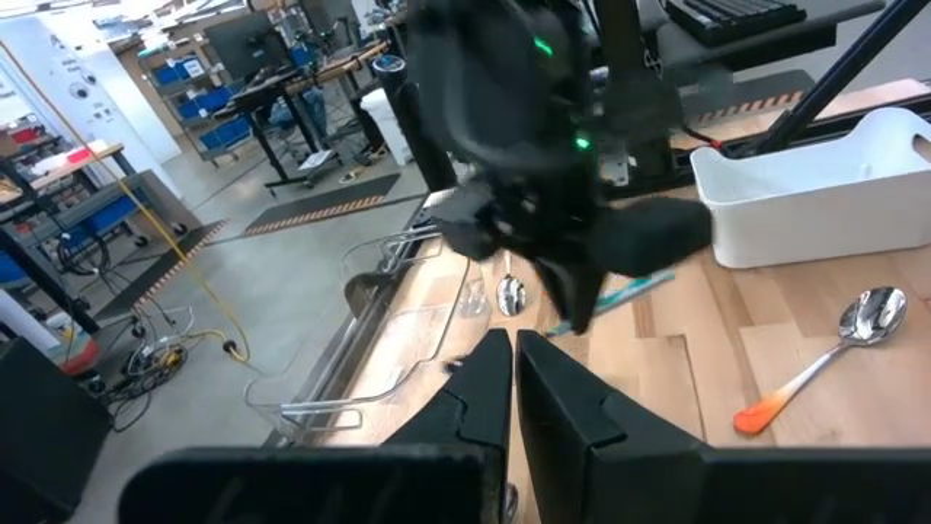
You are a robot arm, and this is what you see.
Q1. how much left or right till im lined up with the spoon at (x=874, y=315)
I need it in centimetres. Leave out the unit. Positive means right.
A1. +29.9

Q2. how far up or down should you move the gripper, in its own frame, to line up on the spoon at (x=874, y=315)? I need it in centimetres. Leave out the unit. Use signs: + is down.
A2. +10.1

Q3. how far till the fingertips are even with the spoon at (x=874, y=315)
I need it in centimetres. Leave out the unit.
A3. 22.7

